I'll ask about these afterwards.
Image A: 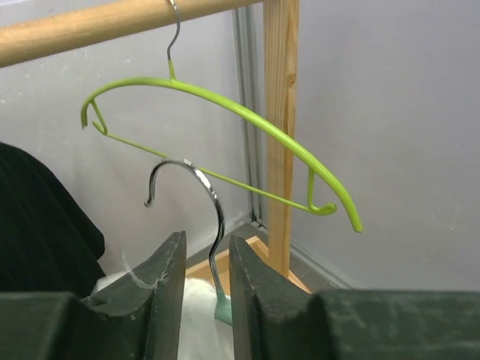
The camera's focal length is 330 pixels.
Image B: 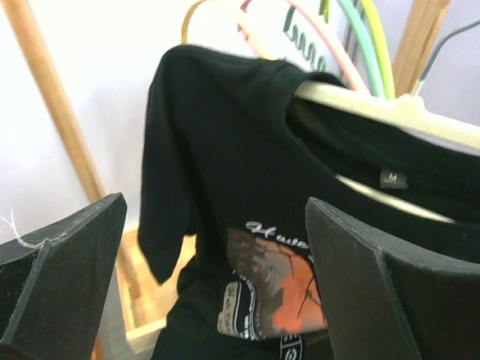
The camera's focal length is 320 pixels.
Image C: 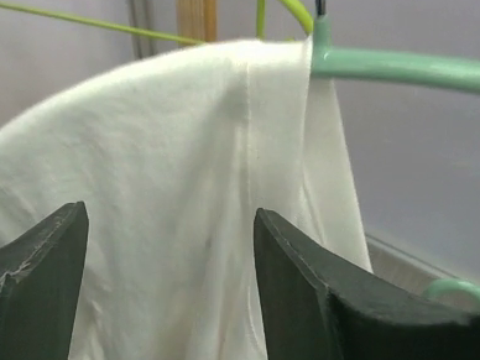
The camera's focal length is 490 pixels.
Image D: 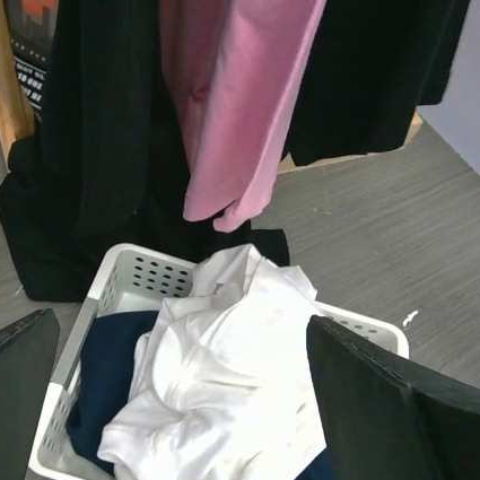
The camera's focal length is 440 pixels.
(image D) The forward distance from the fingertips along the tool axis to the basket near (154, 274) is 19.9 centimetres.
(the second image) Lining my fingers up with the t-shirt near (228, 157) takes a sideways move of 0.9 centimetres to the right.
